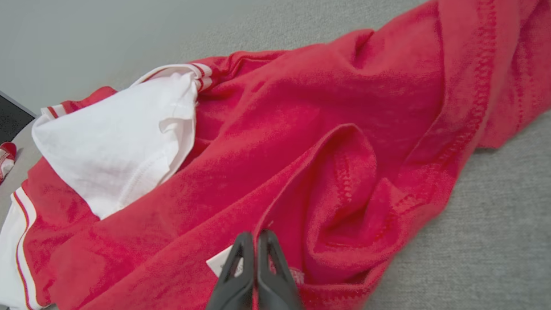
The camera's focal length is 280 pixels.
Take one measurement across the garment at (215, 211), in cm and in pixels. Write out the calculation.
Real size ≈ 33.4 cm
Edges: (26, 267), (534, 118)
Size in the image = sqrt((534 - 26)^2 + (267 - 118)^2) = 529 px
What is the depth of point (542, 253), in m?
0.101
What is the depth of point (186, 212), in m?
0.144
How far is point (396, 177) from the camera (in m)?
0.124
